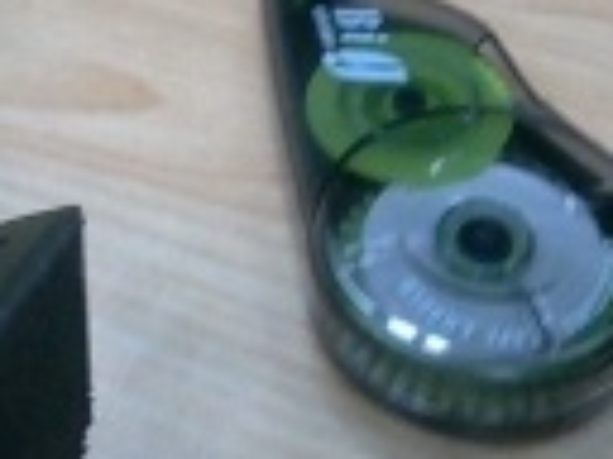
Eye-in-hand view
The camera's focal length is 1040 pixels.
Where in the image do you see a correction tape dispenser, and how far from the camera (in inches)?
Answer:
(x=452, y=212), 6 in
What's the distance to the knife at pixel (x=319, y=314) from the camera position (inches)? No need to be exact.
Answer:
I can't spot any knife.
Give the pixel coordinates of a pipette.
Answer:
This image doesn't seem to have a pipette in it.
